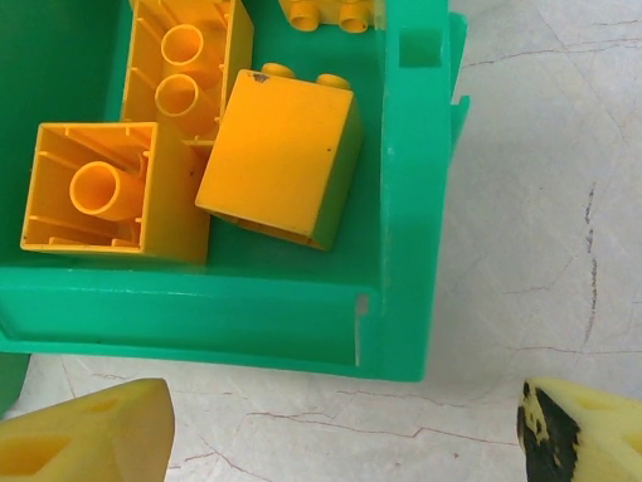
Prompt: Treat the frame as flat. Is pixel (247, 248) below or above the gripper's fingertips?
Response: Above.

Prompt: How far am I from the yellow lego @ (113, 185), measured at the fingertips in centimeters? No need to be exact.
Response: Approximately 8 cm.

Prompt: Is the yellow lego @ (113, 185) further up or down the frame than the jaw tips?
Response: Up.

